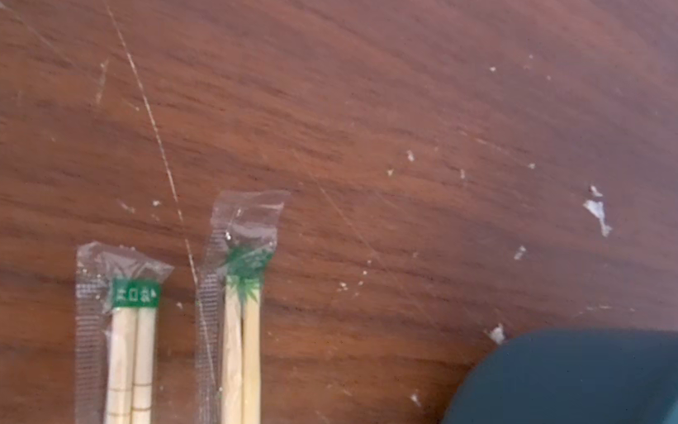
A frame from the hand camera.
**Question:** How far does pixel column 78, row 34 lie from the point of view of this shot? A rough figure will do.
**Answer:** Approximately 117 mm.

**Question:** From the camera's point of view, which is nearer: pixel column 132, row 8 or pixel column 615, row 195?
**Answer:** Pixel column 132, row 8 is in front.

**Question:** Taking depth into account, what's the distance between pixel column 438, row 254 and pixel column 615, row 195? A rough figure will do.
**Answer:** Close to 74 mm.

**Question:** Please determine how far apart pixel column 164, row 323 and pixel column 414, row 228 are. A rough figure will do.
**Answer:** The distance is about 74 mm.

**Question:** Find the depth of pixel column 164, row 323. A rough figure will do.
**Answer:** It's about 124 mm away.

**Question:** What's the range from the camera to pixel column 408, row 402? A rough figure will do.
**Answer:** Roughly 160 mm from the viewpoint.

**Question:** How much distance lies between pixel column 78, row 34 and pixel column 408, row 402, point to point? A rough figure will do.
**Answer:** Close to 124 mm.

